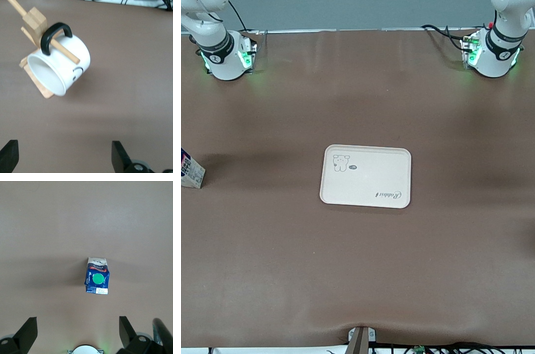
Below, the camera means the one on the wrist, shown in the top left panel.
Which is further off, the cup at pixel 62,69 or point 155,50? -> Point 155,50.
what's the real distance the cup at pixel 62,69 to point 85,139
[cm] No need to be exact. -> 36 centimeters.
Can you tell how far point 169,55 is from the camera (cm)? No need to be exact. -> 62 centimeters.
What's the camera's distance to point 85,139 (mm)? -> 552 millimeters.
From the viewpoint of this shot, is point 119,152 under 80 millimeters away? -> No.
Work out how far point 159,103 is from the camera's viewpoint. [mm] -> 599 millimeters.
